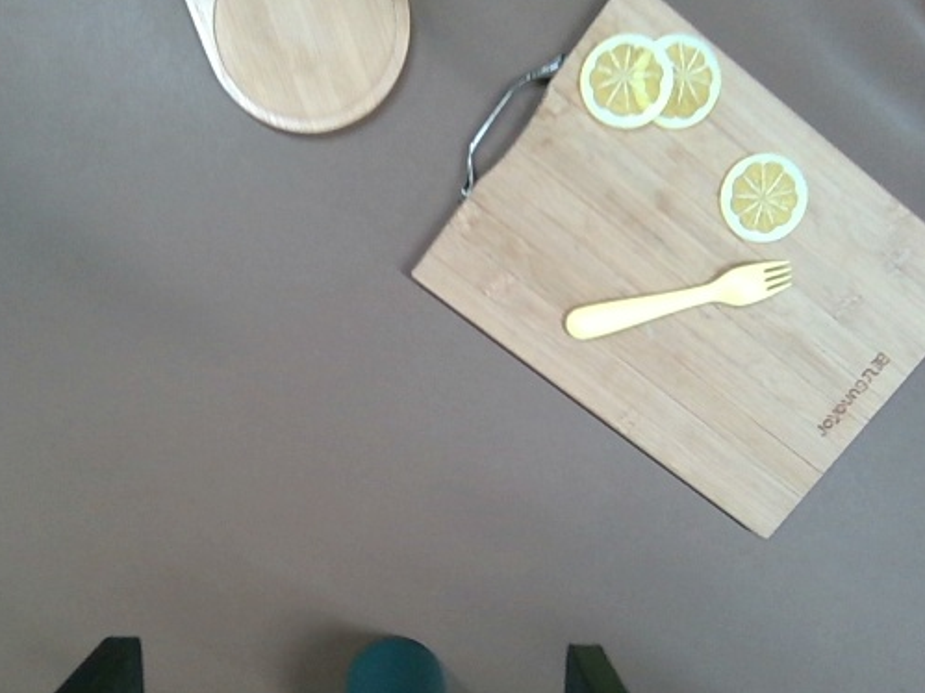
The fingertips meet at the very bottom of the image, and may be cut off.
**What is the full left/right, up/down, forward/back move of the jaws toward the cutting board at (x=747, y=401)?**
Right: 0.259 m, up: 0.038 m, forward: 0.354 m

